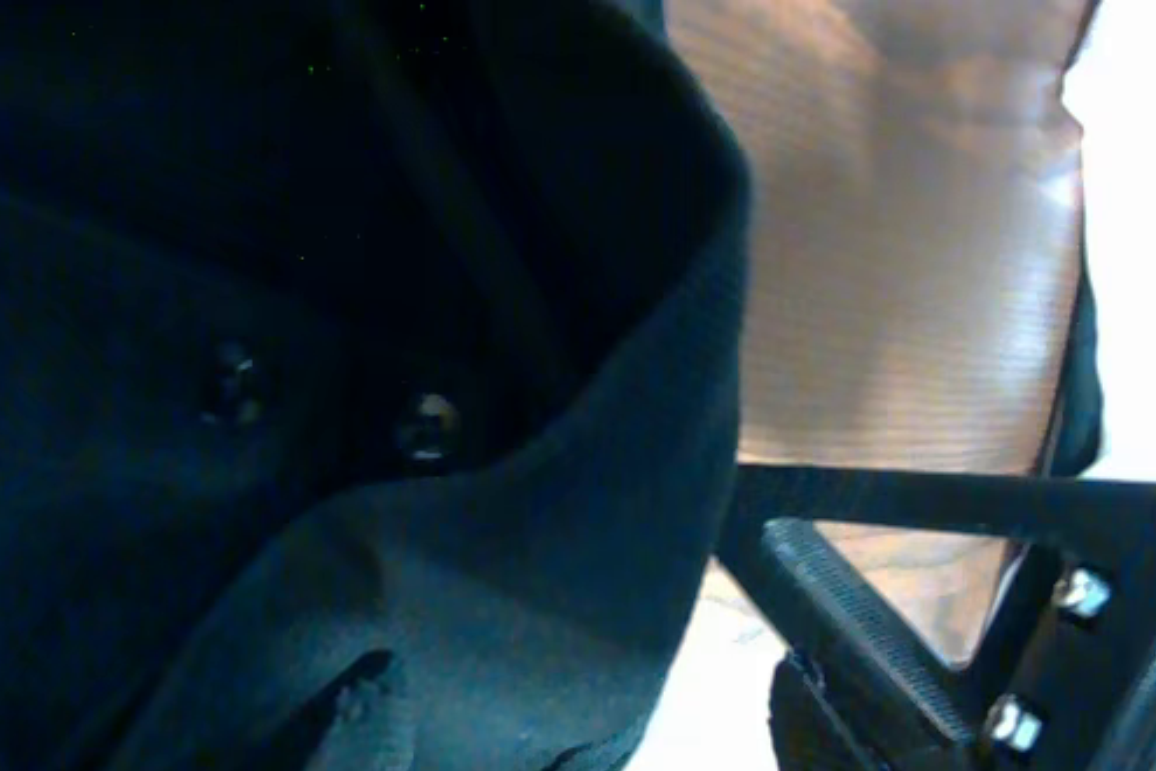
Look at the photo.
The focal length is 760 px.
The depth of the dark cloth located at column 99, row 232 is 12 centimeters.
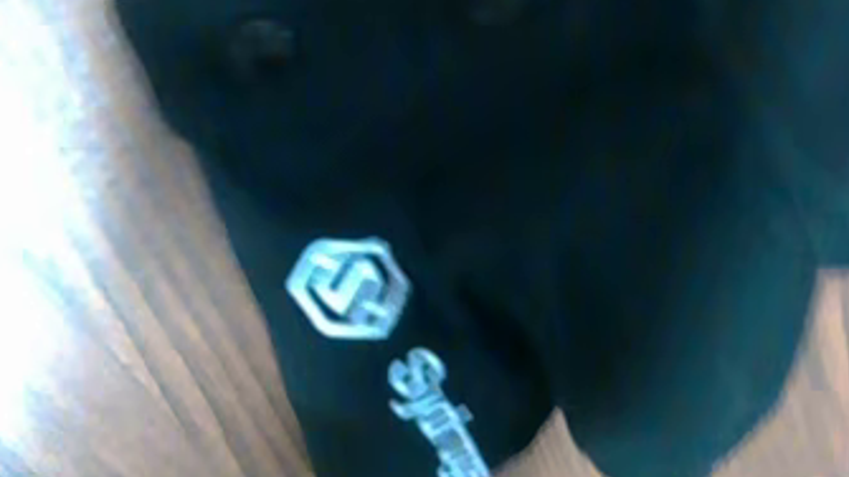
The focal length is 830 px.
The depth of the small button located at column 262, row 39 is 17 centimeters.
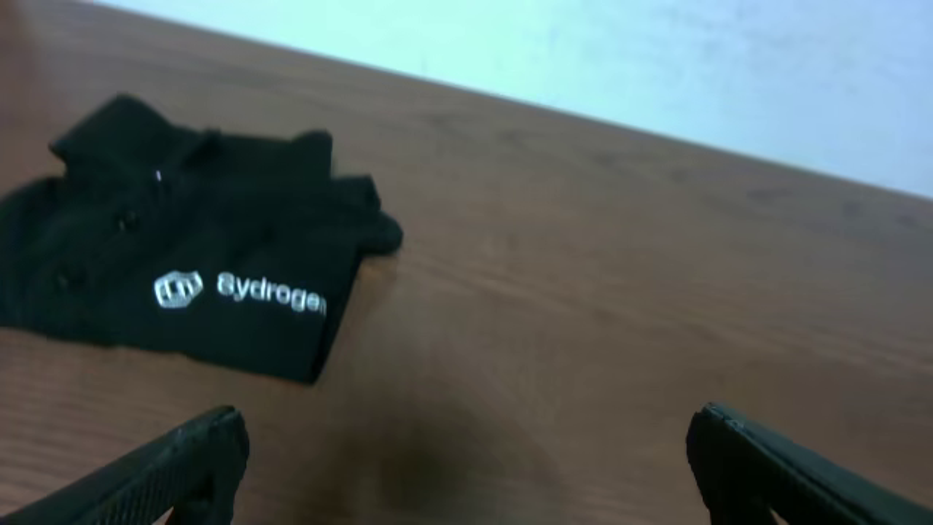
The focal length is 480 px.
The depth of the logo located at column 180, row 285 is 25 centimeters.
